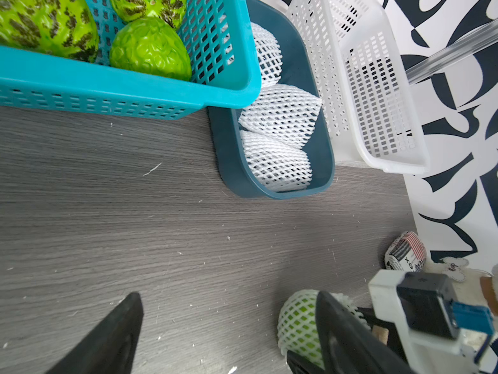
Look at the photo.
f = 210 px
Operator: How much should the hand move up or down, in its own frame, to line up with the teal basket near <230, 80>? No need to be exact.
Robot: Approximately 8 centimeters up.
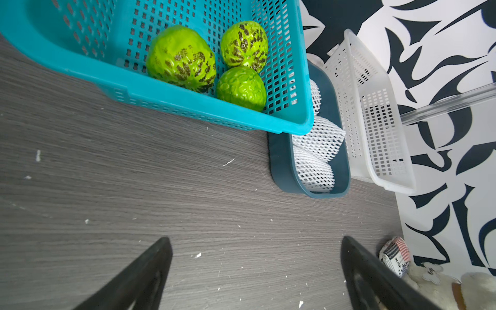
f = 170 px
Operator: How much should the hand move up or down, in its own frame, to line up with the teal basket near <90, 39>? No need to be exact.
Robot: Approximately 10 centimeters up.
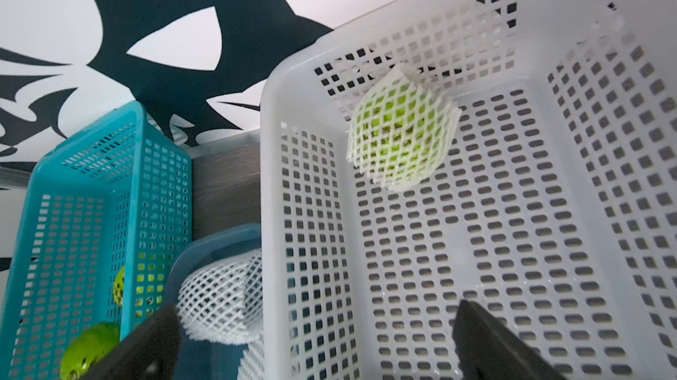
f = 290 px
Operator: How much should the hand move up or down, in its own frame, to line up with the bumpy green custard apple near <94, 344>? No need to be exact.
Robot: Approximately 26 centimeters down.
